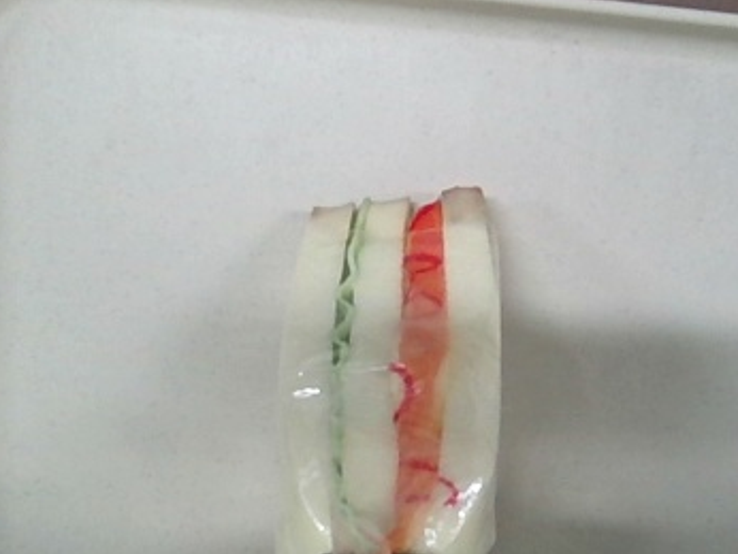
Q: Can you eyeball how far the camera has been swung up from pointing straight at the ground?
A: 8 deg
